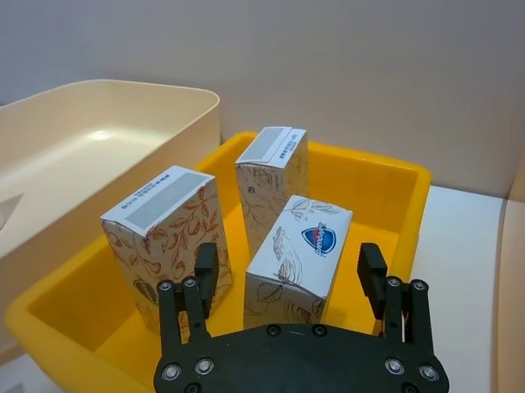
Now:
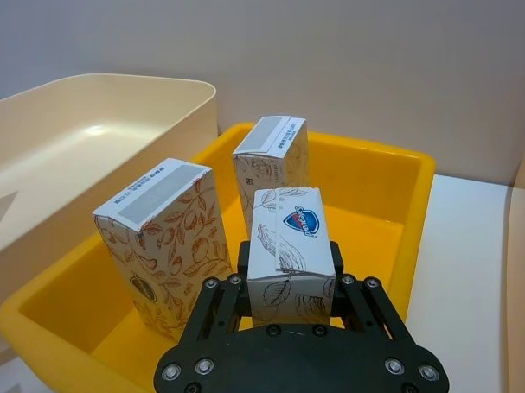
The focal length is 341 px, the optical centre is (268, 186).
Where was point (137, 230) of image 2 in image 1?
[143, 235]
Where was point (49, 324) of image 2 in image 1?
[55, 324]
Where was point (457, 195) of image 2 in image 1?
[453, 207]
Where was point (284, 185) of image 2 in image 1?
[284, 194]
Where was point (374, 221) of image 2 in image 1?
[372, 230]
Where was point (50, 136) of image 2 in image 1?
[56, 141]
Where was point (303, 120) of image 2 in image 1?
[303, 131]
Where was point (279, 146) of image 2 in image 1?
[281, 156]
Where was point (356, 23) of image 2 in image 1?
[357, 38]
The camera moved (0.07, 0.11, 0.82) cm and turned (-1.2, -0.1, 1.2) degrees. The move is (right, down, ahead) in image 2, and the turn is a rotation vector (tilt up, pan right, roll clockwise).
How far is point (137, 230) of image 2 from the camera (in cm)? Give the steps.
Match in image 1: (143, 235)
Lens distortion: small
Corrected for the turn = (143, 235) rotated by (1.2, 0.1, -1.2) degrees = (145, 230)
Shift in x = 145 − 137 = 8 px, too small to triangulate
Estimated depth ≈ 15.8 cm
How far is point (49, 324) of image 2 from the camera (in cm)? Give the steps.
Match in image 1: (55, 324)
Lens distortion: small
Corrected for the turn = (55, 324) rotated by (1.2, 0.1, -1.2) degrees = (60, 320)
Shift in x = 60 − 49 = 11 px
Pixels from centre = 60 − 268 = -208 px
Depth = (focal length × move right − pixels from centre × move ahead) ÷ shift = (341 × 0.07 − (-208) × 0.82) ÷ 11 = (23.87 − (-170.56)) ÷ 11 = 194.43 ÷ 11 = 17.7 cm
